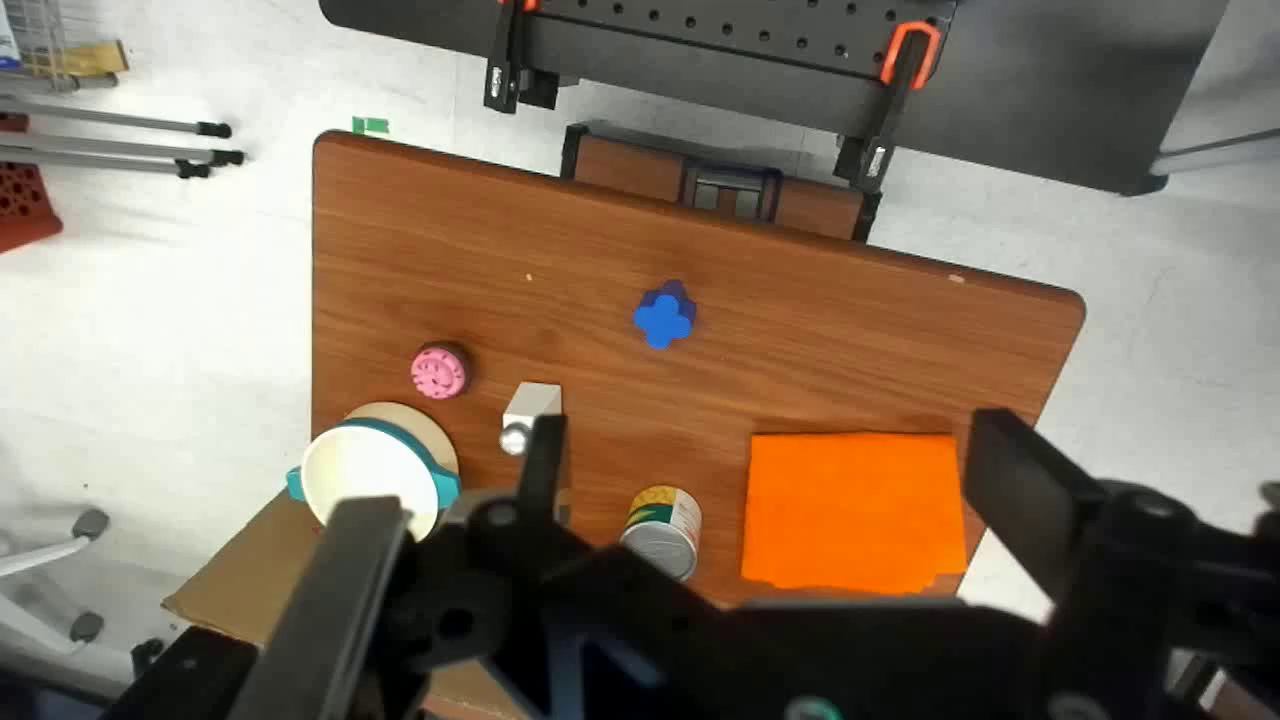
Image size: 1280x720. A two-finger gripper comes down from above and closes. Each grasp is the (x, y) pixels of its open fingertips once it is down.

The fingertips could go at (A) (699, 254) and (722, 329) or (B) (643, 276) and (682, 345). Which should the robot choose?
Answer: B

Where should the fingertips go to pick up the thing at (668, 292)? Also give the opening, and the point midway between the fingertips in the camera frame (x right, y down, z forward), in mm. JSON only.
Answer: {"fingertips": [[618, 326], [719, 288]], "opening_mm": 85, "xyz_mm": [21, -41, 560]}

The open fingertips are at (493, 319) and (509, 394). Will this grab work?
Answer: No

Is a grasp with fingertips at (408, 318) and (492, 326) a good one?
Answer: No

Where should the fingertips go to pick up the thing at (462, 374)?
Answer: [[422, 332], [480, 391]]

